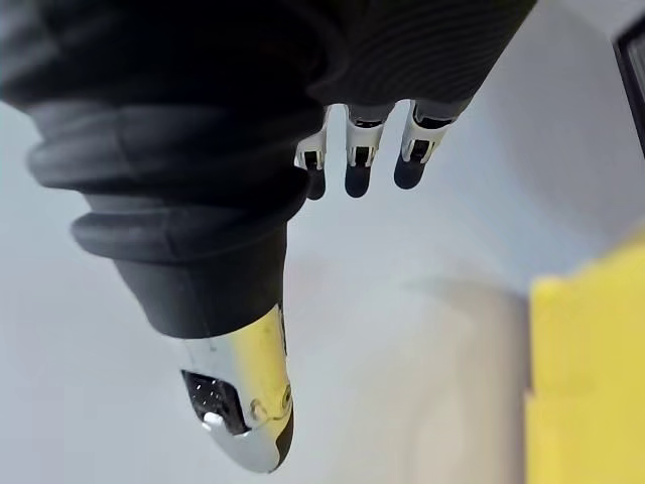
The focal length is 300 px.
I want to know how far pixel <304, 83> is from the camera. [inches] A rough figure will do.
2 in or so.
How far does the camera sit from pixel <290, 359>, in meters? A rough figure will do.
The camera is 0.25 m from pixel <290, 359>.
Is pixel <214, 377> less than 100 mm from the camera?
Yes.
